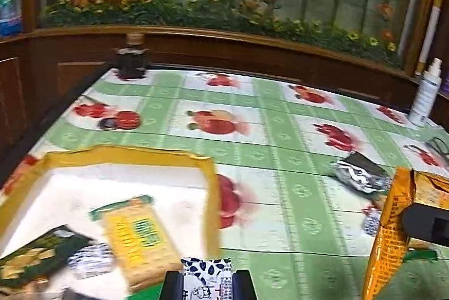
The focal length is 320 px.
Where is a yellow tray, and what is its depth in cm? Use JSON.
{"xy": [139, 156], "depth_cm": 31.7}
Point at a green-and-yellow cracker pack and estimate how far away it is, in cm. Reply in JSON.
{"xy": [139, 238], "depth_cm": 25.2}
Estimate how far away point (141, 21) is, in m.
1.172
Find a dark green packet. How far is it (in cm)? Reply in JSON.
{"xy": [39, 254], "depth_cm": 22.1}
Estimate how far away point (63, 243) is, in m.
0.237
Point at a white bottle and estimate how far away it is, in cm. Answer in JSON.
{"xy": [425, 92], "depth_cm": 58.5}
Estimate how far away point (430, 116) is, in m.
1.275
